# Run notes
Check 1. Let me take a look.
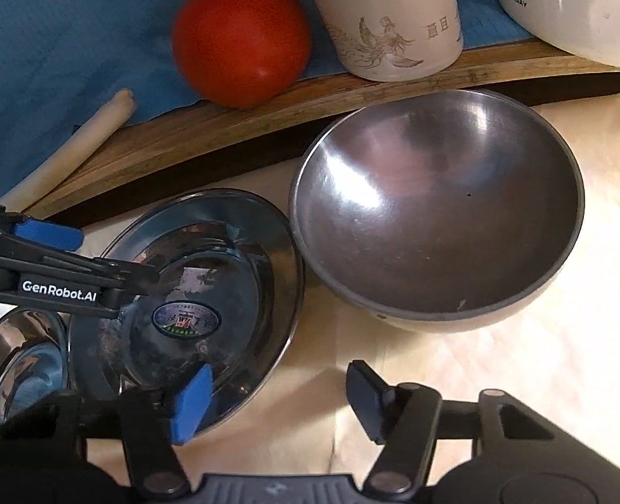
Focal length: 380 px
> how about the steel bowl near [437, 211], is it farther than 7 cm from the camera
yep
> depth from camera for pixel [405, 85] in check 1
Estimated at 16.7 cm.
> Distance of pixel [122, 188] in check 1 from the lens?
Its depth is about 25.6 cm.
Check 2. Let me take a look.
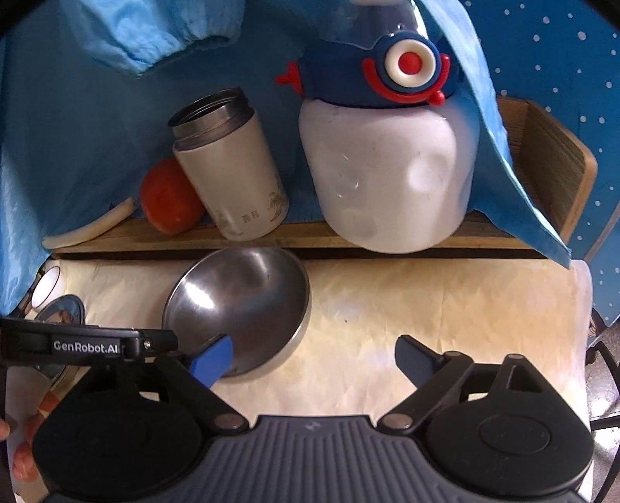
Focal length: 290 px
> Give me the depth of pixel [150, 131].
The camera is 21.4 cm from pixel [150, 131].
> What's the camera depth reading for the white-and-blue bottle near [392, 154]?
Depth: 12.8 cm.
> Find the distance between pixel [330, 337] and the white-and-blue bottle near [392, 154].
Looks like 15.0 cm.
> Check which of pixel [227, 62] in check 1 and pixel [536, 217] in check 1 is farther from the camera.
Pixel [227, 62] in check 1 sits farther back.
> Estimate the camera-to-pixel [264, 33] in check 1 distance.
Somewhere near 15.6 cm.
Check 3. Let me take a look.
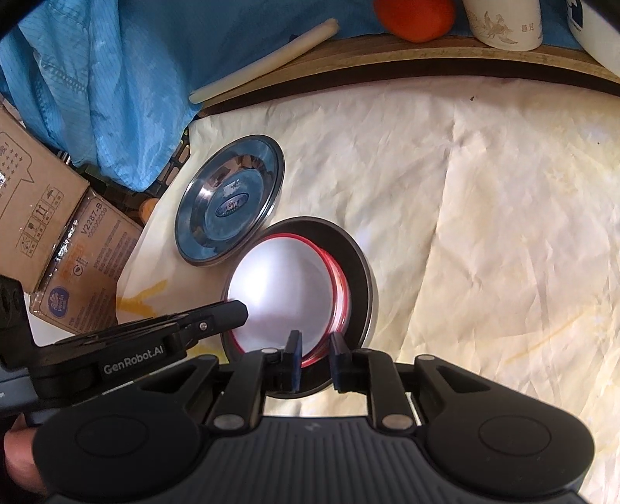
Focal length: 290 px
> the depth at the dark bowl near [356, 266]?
The camera is 16.6 cm from the dark bowl near [356, 266].
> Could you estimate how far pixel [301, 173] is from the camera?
Close to 28.6 cm.
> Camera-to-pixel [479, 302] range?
About 16.6 cm.
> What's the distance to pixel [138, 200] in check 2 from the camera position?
Roughly 29.3 cm.
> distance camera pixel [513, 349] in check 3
The depth is 14.5 cm.
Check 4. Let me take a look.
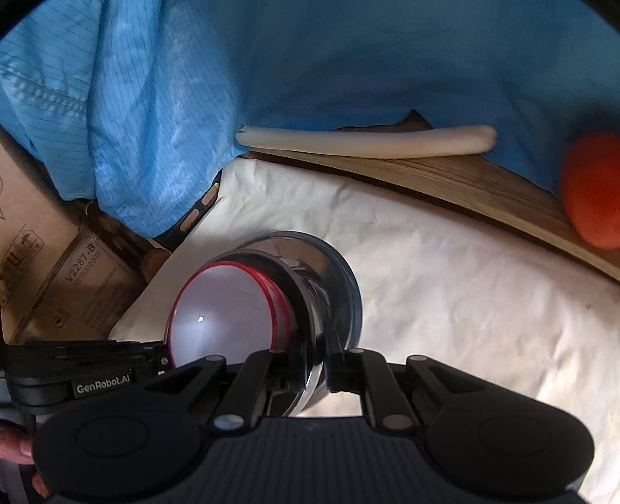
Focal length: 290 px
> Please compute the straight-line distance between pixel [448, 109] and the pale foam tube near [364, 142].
Best guess: 7.7 cm.
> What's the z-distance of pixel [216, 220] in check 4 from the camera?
About 34.0 cm from the camera.
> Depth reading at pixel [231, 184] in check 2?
I'd say 18.7 cm.
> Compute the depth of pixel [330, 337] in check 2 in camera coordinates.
Depth: 22.5 cm.
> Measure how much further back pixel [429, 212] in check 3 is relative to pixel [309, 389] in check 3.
Roughly 5.7 cm.
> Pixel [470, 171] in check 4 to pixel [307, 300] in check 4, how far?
It comes to 14.9 cm.
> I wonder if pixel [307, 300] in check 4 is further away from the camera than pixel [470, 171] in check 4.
nope
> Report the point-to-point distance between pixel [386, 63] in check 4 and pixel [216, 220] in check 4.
approx 26.2 cm
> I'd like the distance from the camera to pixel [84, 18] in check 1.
Pixel [84, 18] in check 1 sits about 19.0 cm away.
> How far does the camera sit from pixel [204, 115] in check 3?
Somewhere near 39.2 cm.
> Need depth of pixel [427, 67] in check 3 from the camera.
Somewhere near 21.3 cm.
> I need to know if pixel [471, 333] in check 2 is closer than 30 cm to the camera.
yep
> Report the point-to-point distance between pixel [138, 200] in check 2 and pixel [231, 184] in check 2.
It comes to 18.9 cm.
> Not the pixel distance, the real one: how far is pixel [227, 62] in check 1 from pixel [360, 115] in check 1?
Around 6.8 cm.
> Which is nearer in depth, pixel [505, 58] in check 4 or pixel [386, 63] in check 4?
The nearer one is pixel [505, 58] in check 4.
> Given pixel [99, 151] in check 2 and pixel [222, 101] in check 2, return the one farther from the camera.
Pixel [99, 151] in check 2, I'd say.
